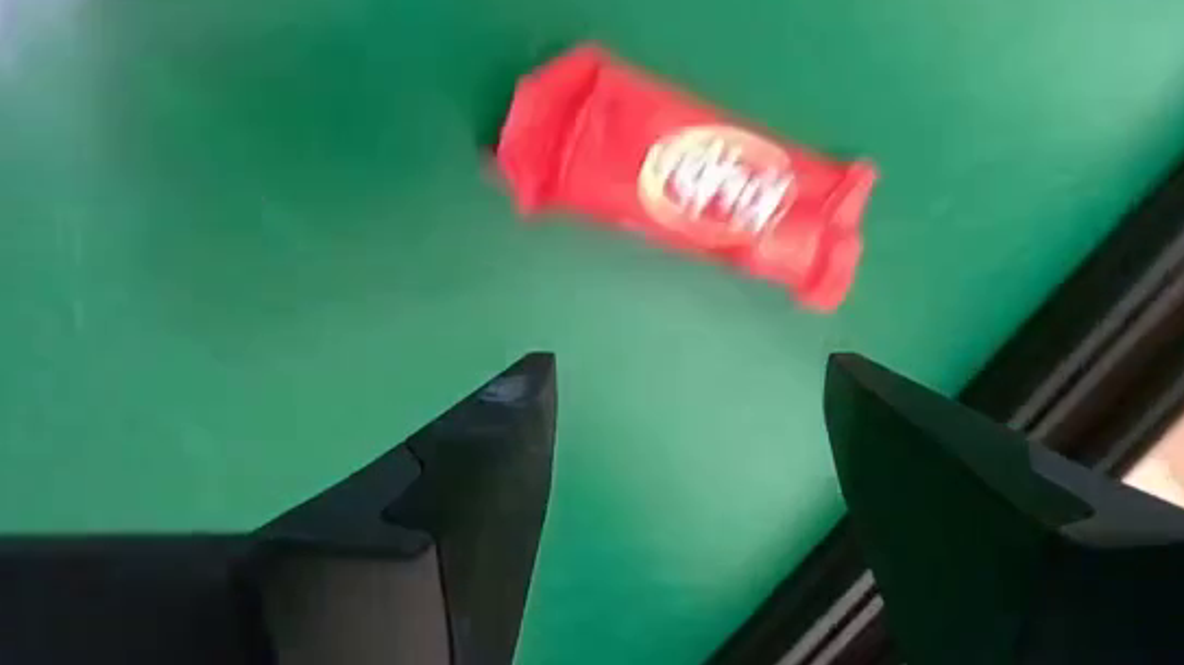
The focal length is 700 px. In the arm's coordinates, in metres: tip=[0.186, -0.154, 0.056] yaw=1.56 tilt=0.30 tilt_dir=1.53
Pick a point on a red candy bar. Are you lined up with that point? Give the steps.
Red candy bar: at (618, 151)
Going straight down, the gripper lands at: (600, 246)
Offset right in the picture ≈ 0.003 m
Offset up in the picture ≈ 0.024 m
Picture right, in the arm's axes = (cos(yaw), sin(yaw)) = (cos(1.56), sin(1.56)) = (0.011, 1.000)
Picture up, in the arm's axes = (-sin(yaw), cos(yaw)) = (-1.000, 0.011)
Move = offset right · picture right + offset up · picture up = 0.003 · (0.011, 1.000) + 0.024 · (-1.000, 0.011) = (-0.024, 0.003) m
Goal = tip + move = (0.186, -0.154) + (-0.024, 0.003) = (0.162, -0.151) m
Distance to move = √((-0.024)² + 0.003²) = 0.024 m
Lined up (within 0.02 m)? 0.024 ≥ 0.02, so no
